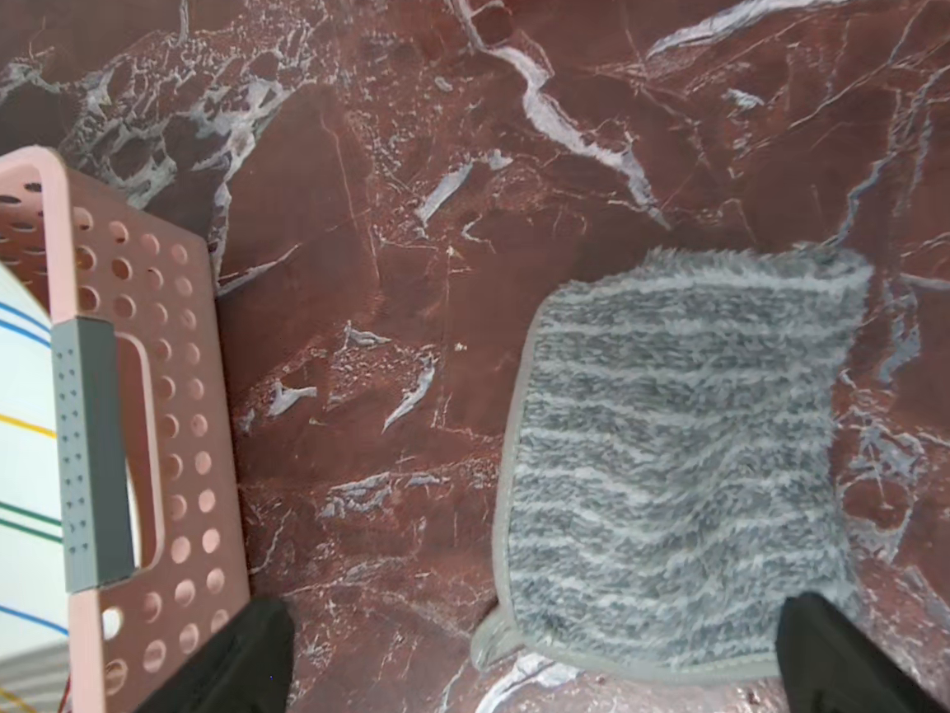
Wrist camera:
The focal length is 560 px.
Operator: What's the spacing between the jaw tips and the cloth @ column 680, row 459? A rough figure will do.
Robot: ~87 millimetres
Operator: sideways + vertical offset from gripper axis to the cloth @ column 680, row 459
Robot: right by 44 millimetres, down by 28 millimetres
